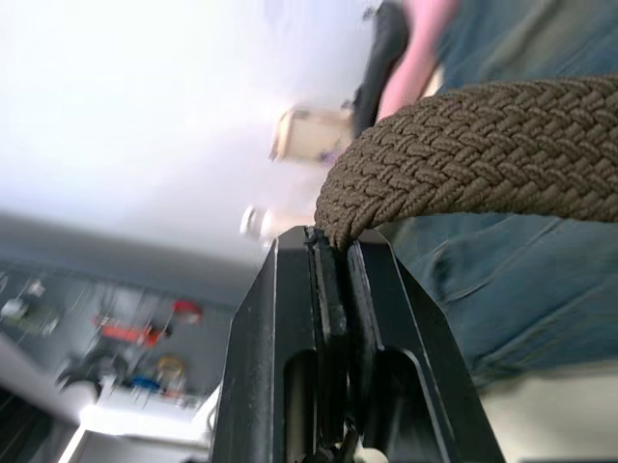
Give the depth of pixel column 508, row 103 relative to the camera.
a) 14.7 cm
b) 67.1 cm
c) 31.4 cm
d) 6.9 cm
d)
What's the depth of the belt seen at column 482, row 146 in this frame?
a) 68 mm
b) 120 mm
a)
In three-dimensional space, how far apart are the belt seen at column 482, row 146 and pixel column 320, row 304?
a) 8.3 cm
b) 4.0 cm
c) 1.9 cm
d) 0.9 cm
b)
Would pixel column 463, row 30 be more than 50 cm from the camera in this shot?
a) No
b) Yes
a)
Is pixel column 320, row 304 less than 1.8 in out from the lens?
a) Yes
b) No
b)
